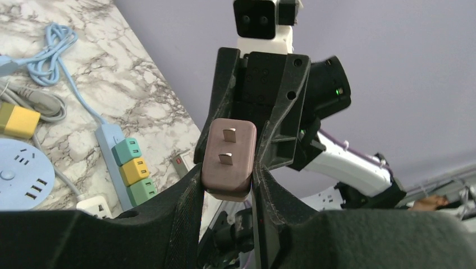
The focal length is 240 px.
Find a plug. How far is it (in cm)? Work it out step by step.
Location: (227, 168)
Opposite edges: (223, 200), (233, 119)
Size in pixels = √((233 − 223)² + (200 − 119)²) = 82 px
Actual size ≈ 4.5 cm
Depth = focal length × actual size ÷ size in pixels = 240 × 4.5 ÷ 82 = 13.2 cm
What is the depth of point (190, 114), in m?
0.872
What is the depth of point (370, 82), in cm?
68.9
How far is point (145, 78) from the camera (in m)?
0.712
